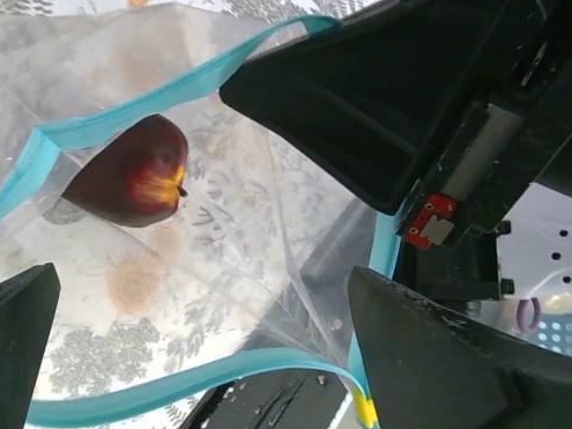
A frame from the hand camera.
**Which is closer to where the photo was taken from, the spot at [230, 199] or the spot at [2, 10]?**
spot at [2, 10]

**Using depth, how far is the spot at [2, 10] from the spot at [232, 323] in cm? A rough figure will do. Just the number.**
29

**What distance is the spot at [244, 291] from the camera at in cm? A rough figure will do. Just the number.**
43

